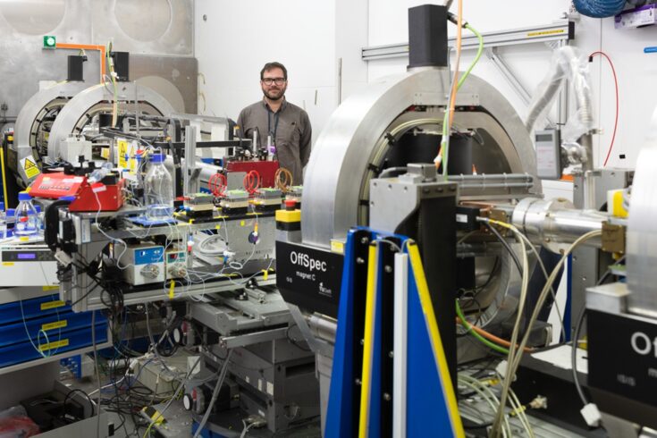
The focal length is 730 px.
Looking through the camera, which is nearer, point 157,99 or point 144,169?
point 144,169

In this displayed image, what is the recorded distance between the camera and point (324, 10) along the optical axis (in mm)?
5465

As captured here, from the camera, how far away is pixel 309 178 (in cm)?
191

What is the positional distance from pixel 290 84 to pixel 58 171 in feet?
9.30

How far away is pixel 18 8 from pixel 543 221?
6.24 m

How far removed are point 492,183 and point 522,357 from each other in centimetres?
43

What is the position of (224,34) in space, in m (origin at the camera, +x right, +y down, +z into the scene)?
(-1.00, -1.79, 7.05)

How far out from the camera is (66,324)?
11.1 feet

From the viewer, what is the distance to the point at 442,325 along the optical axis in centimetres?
153

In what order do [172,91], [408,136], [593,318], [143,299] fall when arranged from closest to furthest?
[593,318]
[408,136]
[143,299]
[172,91]

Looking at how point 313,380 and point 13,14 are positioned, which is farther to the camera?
point 13,14

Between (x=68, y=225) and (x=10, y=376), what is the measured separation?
1279 millimetres

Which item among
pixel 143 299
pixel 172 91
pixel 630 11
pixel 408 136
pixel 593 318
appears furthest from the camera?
pixel 172 91

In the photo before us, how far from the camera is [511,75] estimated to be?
4.20 meters

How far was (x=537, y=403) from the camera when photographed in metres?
1.67

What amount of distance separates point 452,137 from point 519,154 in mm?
319

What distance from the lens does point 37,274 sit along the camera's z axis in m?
3.12

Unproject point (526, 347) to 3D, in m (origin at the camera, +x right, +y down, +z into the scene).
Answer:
(0.55, 0.36, 2.03)

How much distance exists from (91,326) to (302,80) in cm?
302

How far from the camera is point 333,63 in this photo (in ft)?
17.7

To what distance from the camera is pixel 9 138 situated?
236 inches

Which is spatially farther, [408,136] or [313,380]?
[313,380]

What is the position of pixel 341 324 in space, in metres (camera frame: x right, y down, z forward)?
(0.03, 0.23, 1.58)
